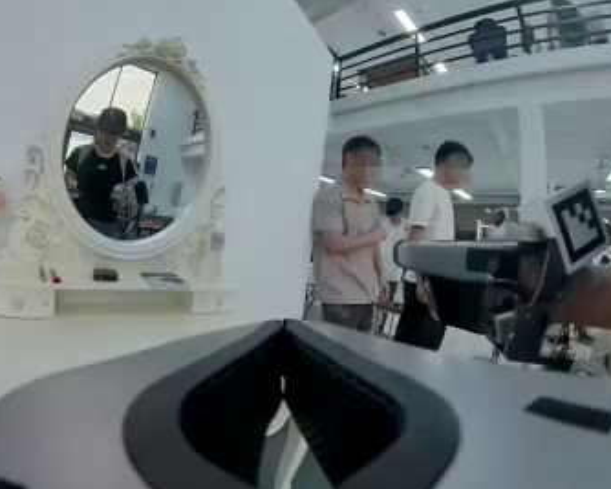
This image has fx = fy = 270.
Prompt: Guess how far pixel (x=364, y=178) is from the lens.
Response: 139 centimeters

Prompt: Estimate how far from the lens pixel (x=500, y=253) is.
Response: 21 centimeters

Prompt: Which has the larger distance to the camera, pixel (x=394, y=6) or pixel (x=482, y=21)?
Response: Pixel (x=394, y=6)

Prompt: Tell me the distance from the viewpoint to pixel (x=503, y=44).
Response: 247 centimeters

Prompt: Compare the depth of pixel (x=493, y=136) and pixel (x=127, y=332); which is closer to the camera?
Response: Pixel (x=127, y=332)

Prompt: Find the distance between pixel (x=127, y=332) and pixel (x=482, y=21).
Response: 467 centimeters

